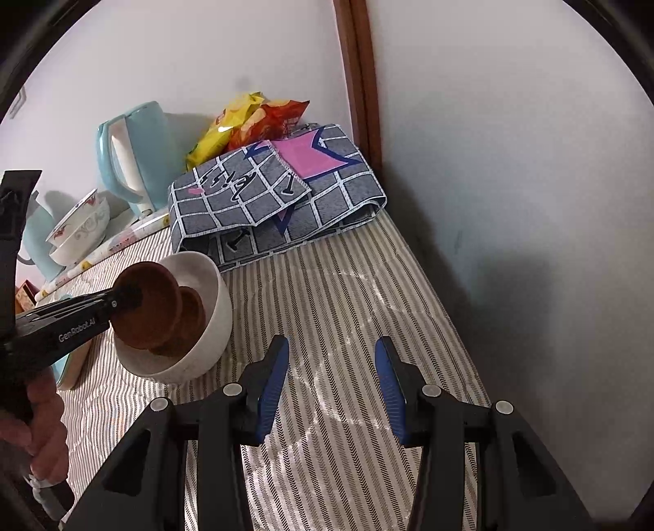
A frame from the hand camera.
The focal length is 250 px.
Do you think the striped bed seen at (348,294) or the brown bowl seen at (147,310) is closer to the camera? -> brown bowl
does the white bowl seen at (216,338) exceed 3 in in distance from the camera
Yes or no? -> yes
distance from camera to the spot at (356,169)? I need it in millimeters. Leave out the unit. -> 269
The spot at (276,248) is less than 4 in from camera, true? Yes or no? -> no
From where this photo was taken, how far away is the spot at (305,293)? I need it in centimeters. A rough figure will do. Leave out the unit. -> 23
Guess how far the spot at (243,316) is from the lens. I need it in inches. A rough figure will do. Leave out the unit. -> 9
